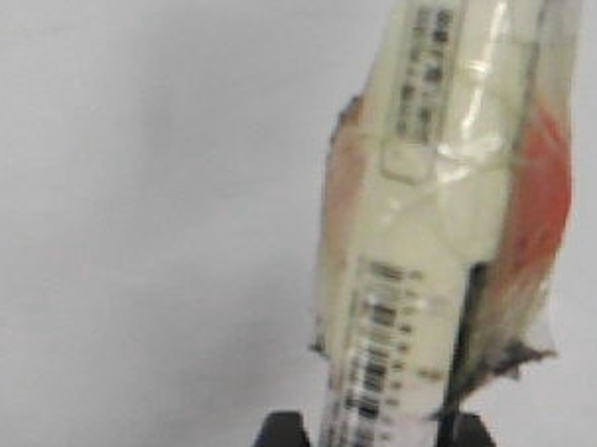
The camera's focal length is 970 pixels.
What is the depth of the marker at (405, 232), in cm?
9.4
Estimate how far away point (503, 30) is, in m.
0.087
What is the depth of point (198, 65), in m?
0.173
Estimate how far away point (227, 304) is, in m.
0.189
